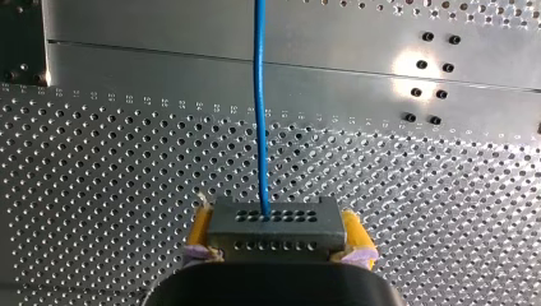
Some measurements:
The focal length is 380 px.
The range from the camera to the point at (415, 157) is 47 cm.
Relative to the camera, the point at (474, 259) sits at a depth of 51 cm.
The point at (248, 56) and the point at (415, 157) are 23 cm apart.
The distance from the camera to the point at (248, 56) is 43 cm.
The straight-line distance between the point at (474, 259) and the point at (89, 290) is 52 cm.
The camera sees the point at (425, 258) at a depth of 51 cm.
